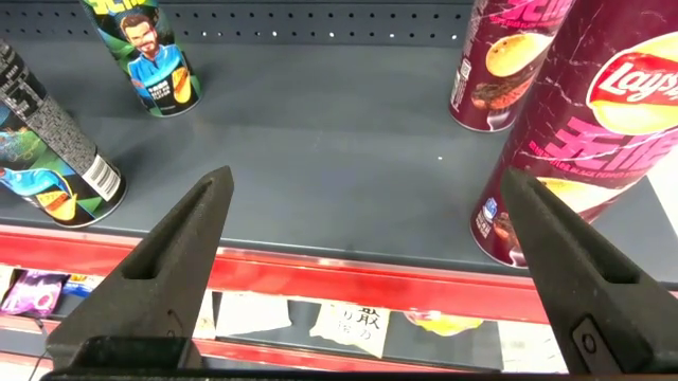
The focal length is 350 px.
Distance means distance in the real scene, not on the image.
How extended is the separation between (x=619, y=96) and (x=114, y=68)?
0.523 meters

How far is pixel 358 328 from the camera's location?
618mm

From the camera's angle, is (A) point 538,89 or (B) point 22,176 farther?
(B) point 22,176

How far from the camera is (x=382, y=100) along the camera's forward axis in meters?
0.382

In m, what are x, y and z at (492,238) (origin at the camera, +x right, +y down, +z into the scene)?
(0.110, 0.034, 0.245)

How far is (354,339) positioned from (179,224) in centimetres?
57.9

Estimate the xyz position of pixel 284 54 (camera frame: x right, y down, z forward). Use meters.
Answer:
(-0.068, -0.176, 0.450)

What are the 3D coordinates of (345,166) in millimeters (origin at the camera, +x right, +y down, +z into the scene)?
(8, -22, 324)

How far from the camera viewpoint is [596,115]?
147mm

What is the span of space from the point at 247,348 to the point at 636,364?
67.0 cm

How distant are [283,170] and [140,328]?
0.856 ft

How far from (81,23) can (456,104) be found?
508 millimetres

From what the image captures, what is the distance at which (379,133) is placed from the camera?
34.8cm

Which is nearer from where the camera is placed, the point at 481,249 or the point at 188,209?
the point at 188,209

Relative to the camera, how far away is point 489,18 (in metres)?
0.264

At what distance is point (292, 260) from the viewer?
27.1cm

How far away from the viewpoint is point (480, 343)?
2.008 feet

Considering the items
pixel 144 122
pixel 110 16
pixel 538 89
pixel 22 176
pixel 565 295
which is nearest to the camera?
pixel 565 295

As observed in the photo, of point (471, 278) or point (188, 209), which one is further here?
point (471, 278)

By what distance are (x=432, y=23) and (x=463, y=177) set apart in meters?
0.221

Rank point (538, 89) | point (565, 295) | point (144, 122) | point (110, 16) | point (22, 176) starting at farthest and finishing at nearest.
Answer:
point (144, 122)
point (110, 16)
point (22, 176)
point (538, 89)
point (565, 295)

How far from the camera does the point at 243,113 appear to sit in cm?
37.9

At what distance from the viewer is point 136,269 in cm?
8.1
